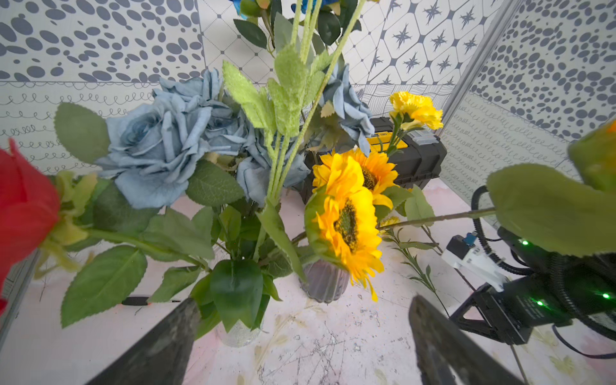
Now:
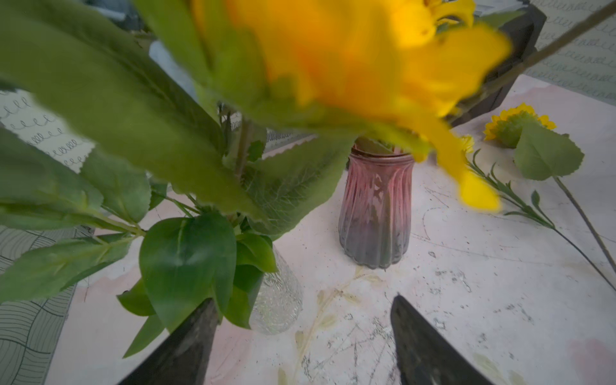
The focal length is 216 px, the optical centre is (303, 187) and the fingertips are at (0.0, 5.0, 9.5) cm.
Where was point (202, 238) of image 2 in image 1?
[244, 276]
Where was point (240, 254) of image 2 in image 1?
[263, 287]
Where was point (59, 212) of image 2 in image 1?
[177, 253]
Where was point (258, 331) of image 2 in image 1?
[224, 344]
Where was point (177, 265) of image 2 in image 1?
[231, 290]
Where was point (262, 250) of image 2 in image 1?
[269, 285]
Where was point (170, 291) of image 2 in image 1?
[228, 305]
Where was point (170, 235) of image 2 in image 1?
[228, 272]
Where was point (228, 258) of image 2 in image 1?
[258, 289]
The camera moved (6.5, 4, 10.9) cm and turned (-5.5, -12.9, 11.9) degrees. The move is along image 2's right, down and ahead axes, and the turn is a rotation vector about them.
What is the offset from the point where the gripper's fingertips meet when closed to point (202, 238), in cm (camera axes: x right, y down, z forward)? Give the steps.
Match in image 1: (244, 276)
Lens distortion: small
With the camera's turn undone = (244, 276) rotated by (5.5, 12.9, -11.9) degrees = (311, 255)
Shift in x = 311 − 202 = 109 px
Pixels from centre = 311 − 303 = 8 px
Depth = (focal length × move right − pixels from centre × move ahead) / shift = (216 × 6.5 − 8 × 10.9) / 109 = (1404 − 87.2) / 109 = 1316.8 / 109 = 12.1 cm
Right of the camera = (x − centre x) × depth / focal length = (202 − 303) × 12.1 / 216 = -5.7 cm
Down from the camera = (y − centre y) × depth / focal length = (238 − 187) × 12.1 / 216 = 2.9 cm
From the fingertips = (right, down, depth) − fingertips = (-5.7, 2.9, 12.1) − (0.0, 5.0, 9.5) = (-5.7, -2.1, 2.6) cm
Would the fingertips close on that exact spot? no
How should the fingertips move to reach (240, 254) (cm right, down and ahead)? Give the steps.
Match in image 1: (263, 287)
Lens distortion: small
With the camera's turn undone = (263, 287) rotated by (5.5, 12.9, -11.9) degrees = (331, 263)
Shift in x = 331 − 240 = 91 px
Pixels from centre = 331 − 303 = 28 px
Depth = (focal length × move right − pixels from centre × move ahead) / shift = (216 × 6.5 − 28 × 10.9) / 91 = (1404 − 305.2) / 91 = 1098.8 / 91 = 12.1 cm
Right of the camera ≈ -3.5 cm
Down from the camera ≈ 3.5 cm
From the fingertips = (right, down, depth) − fingertips = (-3.5, 3.5, 12.1) − (0.0, 5.0, 9.5) = (-3.5, -1.5, 2.6) cm
Would the fingertips close on that exact spot? no
